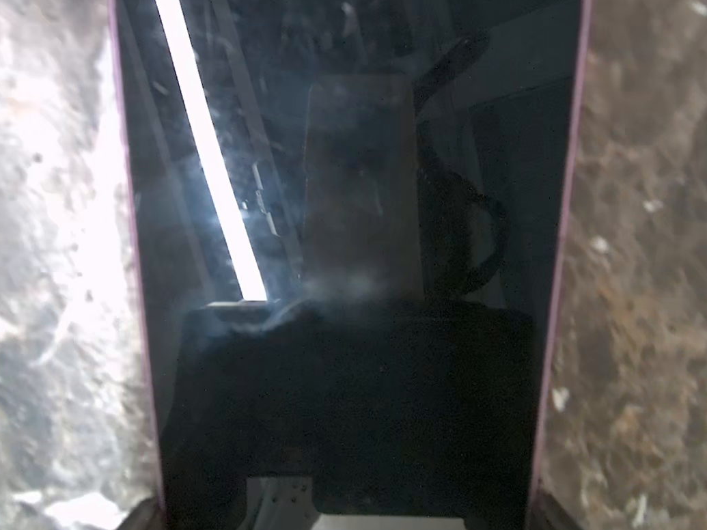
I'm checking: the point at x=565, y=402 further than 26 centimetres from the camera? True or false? false
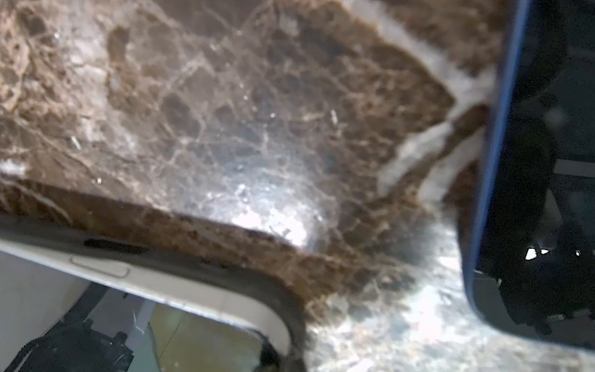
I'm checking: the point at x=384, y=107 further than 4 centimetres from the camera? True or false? true
